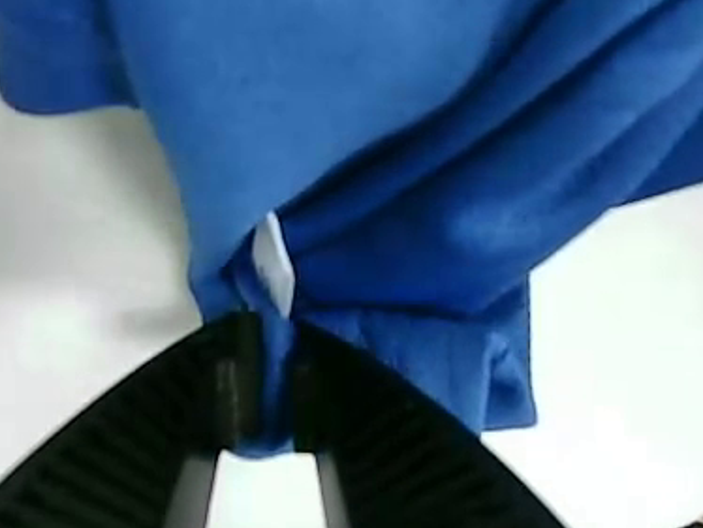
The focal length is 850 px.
distance to pixel (681, 457) minus distance to the blue shirt seen at (429, 53) (inches) = 2.7
closer to camera (the small white tag seen at (273, 262) vs pixel (104, 466)) = pixel (104, 466)
camera depth of pixel (645, 292) (inches) = 6.0
lens-to-pixel (228, 440) distance (inches) = 4.7
pixel (121, 466) z distance from camera (inches) = 3.8
pixel (664, 470) camera depth (inches) = 7.3
depth at pixel (147, 61) (inches) = 4.1
